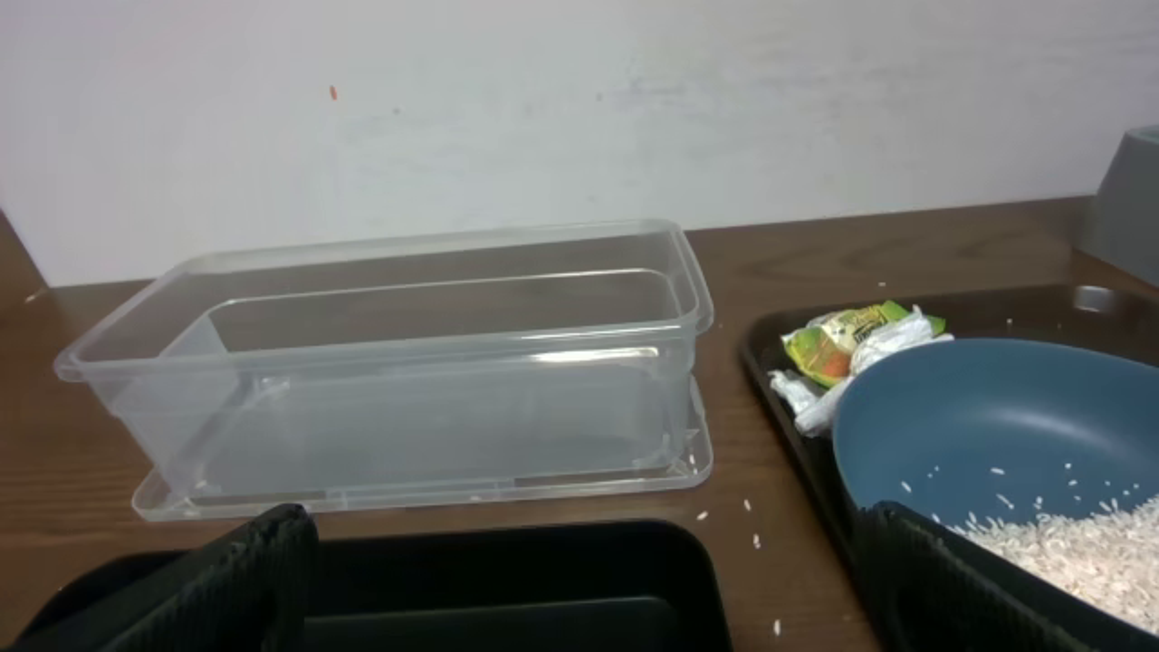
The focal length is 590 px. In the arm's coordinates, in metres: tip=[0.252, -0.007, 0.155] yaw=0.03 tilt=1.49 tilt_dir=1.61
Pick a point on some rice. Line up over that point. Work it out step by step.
Rice: at (1092, 555)
Where the gripper would land: below the image
Offset right in the image ≈ 0.215 m
Offset up in the image ≈ 0.105 m
Image right, in the arm's axes = (cos(yaw), sin(yaw)) = (cos(0.03), sin(0.03)) = (1.000, 0.030)
Image up, in the arm's axes = (-sin(yaw), cos(yaw)) = (-0.030, 1.000)
Move = offset right × image right + offset up × image up = 0.215 × (1.000, 0.030) + 0.105 × (-0.030, 1.000) = (0.212, 0.111) m
Target = tip + move = (0.252, -0.007) + (0.212, 0.111) = (0.464, 0.104) m
Distance to move = √(0.212² + 0.111²) = 0.239 m
Already lined up (within 0.02 m)? 0.239 ≥ 0.02, so no
